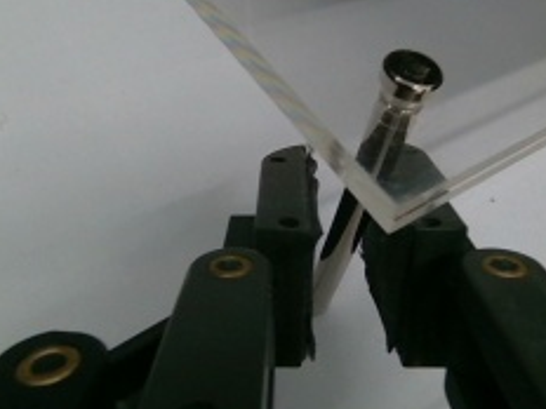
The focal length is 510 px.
sensor-to-surface at x=488, y=276 distance - 67 mm
the surface at x=488, y=276 distance from the surface at x=165, y=156 - 83 mm
sensor-to-surface at x=156, y=266 distance - 113 mm
closest to lens, the surface at x=537, y=38 or the surface at x=165, y=156 - The surface at x=165, y=156
range to the surface at x=405, y=377 - 114 mm
